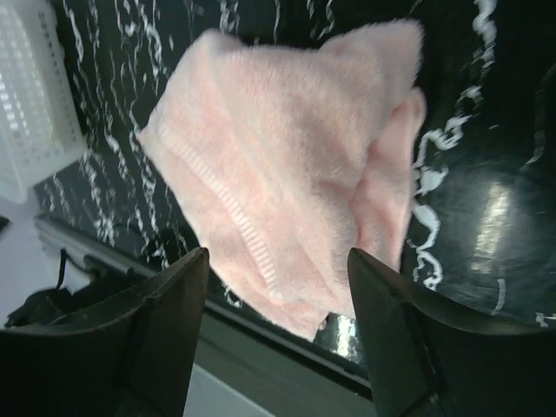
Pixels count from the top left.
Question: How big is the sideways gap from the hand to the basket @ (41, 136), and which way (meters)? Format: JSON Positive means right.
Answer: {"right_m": -0.290}

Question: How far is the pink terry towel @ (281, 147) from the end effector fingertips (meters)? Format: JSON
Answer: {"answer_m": 0.072}

